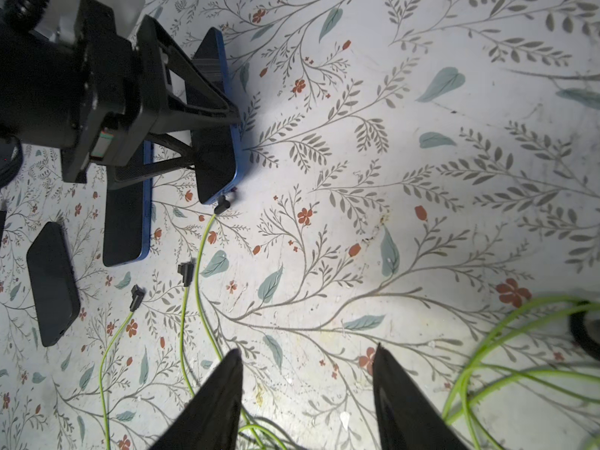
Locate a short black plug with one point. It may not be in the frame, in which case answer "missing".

[222, 203]

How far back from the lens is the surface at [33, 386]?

329 mm.

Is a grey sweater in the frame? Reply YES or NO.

NO.

